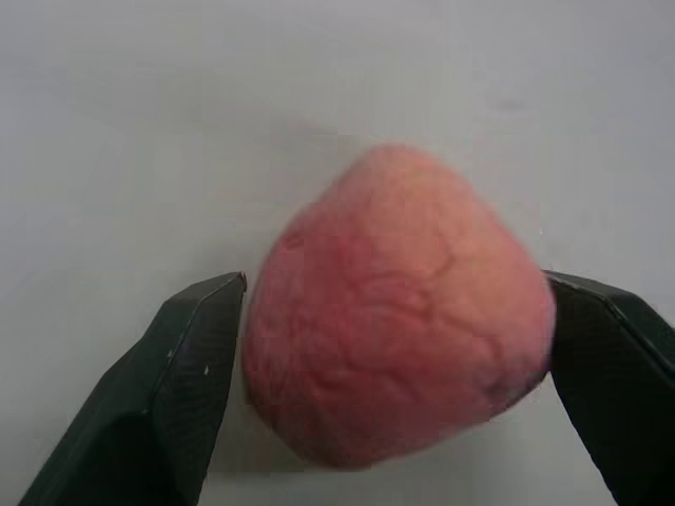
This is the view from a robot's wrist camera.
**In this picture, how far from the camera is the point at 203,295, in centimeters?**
7.5 centimeters

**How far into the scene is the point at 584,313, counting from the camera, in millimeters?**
76 millimeters

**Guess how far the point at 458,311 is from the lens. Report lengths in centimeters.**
6.0 centimeters

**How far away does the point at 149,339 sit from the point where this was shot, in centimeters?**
6.5 centimeters

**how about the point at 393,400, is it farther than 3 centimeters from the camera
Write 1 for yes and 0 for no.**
1

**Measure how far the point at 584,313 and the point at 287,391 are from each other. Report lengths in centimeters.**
5.6 centimeters

